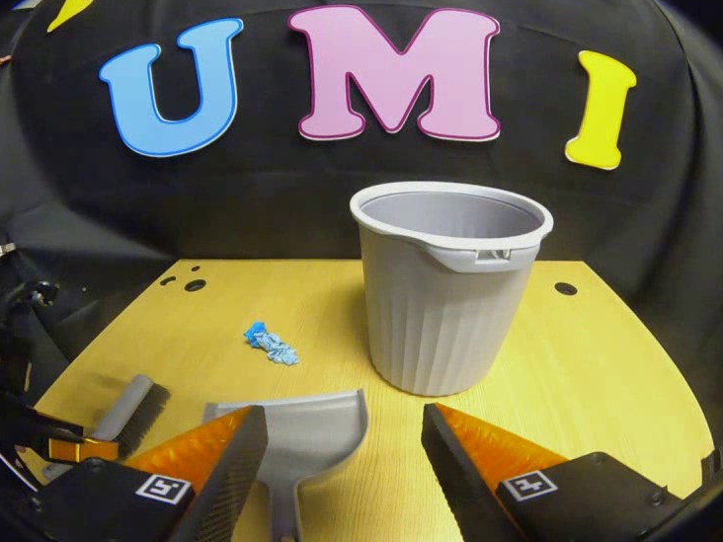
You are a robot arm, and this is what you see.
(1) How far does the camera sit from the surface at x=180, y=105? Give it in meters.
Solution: 0.446m
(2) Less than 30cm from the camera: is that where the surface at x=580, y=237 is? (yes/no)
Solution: no
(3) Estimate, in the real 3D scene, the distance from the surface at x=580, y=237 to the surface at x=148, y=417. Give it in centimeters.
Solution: 89.3cm
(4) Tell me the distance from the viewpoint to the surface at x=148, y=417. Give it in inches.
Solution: 12.6in
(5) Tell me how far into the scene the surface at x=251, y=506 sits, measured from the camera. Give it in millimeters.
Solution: 226mm
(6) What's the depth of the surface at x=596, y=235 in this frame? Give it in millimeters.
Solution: 578mm
